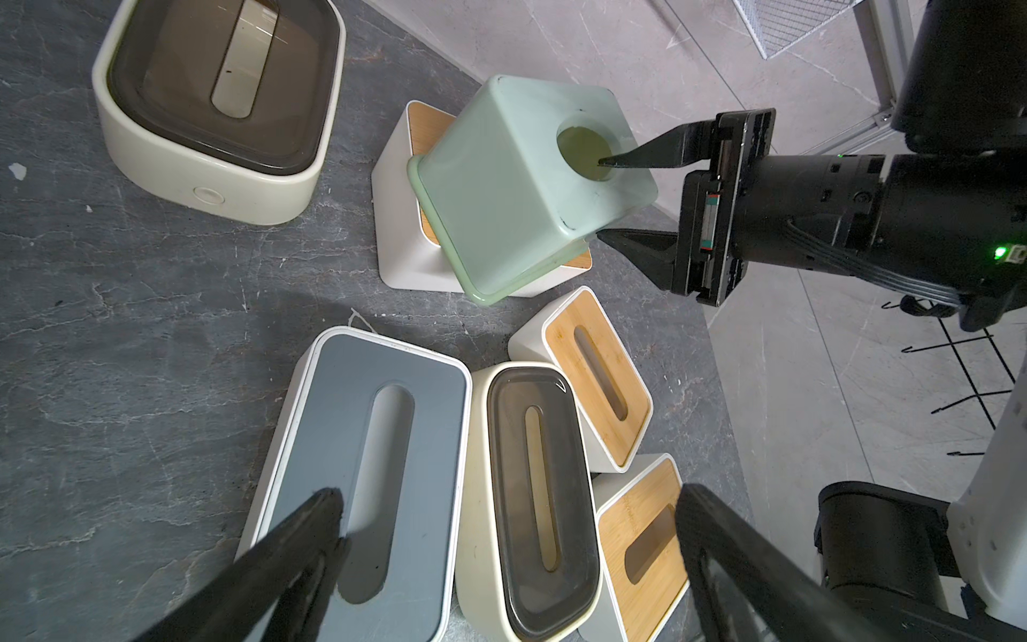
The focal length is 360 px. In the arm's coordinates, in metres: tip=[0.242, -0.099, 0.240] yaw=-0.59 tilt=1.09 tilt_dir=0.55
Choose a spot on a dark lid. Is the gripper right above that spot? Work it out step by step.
Dark lid: pixel (222, 70)
Spot straight below the gripper: (313, 505)
Error right in the picture ≈ -0.128 m
Error up in the picture ≈ 0.247 m
Picture right, in the arm's axes = (cos(yaw), sin(yaw)) = (cos(-0.59), sin(-0.59)) = (0.831, -0.556)
Picture up, in the arm's axes = (-sin(yaw), cos(yaw)) = (0.556, 0.831)
Move = error right × picture right + error up × picture up = -0.128 × (0.831, -0.556) + 0.247 × (0.556, 0.831) = (0.031, 0.276) m
Target = tip + move = (0.242, -0.099) + (0.031, 0.276) = (0.273, 0.177) m
Distance to move = √(0.031² + 0.276²) = 0.278 m
Lined up (within 0.02 m)? 0.278 ≥ 0.02, so no
